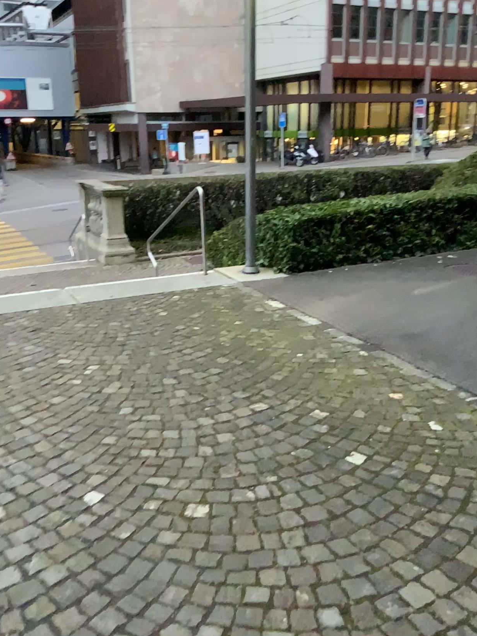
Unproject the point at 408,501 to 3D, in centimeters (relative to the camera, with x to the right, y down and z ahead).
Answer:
(71, 76, 259)

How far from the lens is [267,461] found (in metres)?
2.92

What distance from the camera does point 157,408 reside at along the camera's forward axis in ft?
11.5

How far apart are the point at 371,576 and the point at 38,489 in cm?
146

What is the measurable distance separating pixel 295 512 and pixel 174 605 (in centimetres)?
67

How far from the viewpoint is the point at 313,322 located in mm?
4999

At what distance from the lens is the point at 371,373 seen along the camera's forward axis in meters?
3.95

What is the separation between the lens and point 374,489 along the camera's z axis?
268cm

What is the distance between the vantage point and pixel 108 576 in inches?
85.9

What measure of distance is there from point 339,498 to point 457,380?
1612mm

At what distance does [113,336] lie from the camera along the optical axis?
15.5 ft

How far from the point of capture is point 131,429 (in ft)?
10.7

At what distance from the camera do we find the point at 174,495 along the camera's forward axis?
8.69 feet

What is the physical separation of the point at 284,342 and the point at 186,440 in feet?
5.31

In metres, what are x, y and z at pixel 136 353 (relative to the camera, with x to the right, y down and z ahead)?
(-0.72, 0.26, 4.37)

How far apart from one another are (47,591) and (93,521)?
0.39 metres

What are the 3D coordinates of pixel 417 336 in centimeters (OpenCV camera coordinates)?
(135, 14, 465)
